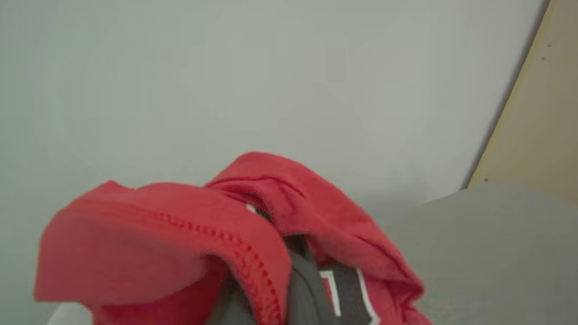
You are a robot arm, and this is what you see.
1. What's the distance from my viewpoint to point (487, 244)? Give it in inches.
12.0 in
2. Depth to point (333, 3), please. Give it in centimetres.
46.3 cm
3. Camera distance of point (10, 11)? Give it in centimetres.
27.2 cm
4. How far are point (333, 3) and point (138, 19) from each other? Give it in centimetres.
29.4 cm
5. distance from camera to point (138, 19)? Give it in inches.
13.3 in
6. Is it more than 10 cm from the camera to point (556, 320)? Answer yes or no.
yes
